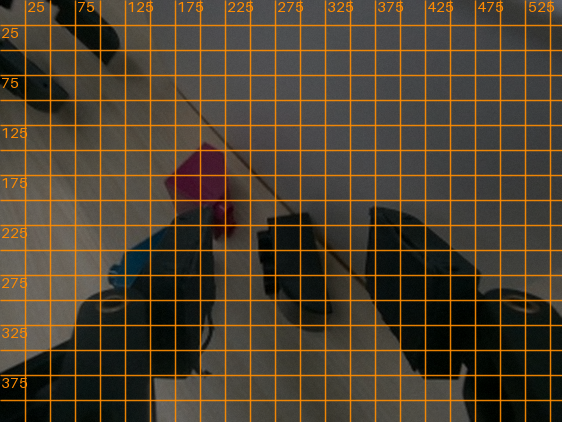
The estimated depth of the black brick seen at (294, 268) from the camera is 0.163 m.
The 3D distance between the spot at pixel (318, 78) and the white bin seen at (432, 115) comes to 0.040 m.
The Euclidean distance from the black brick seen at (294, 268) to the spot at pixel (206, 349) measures 0.058 m.
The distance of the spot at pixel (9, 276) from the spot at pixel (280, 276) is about 0.144 m.
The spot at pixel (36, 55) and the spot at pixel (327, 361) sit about 0.300 m from each other.
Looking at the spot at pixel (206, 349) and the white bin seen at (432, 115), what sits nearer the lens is the white bin seen at (432, 115).
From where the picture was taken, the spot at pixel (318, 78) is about 0.116 m away.
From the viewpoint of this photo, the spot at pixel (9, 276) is 0.190 m away.
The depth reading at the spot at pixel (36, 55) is 0.280 m.
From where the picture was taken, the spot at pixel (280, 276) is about 0.161 m away.
